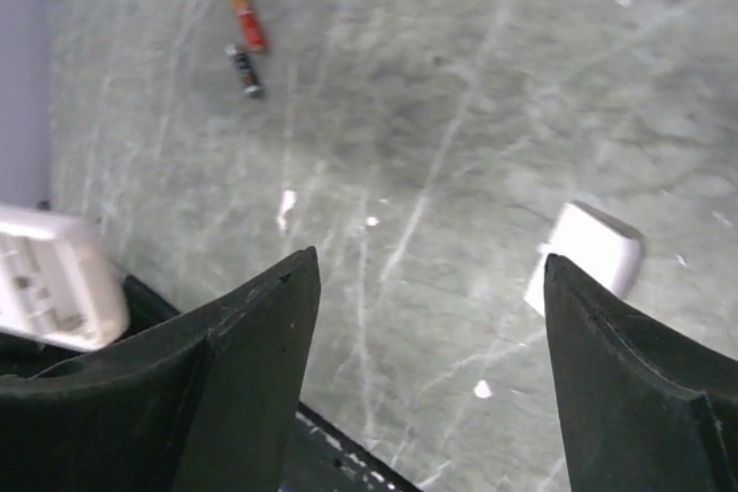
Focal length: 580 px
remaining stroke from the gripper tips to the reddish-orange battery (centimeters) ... 25.7
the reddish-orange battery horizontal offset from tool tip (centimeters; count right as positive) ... -13.3
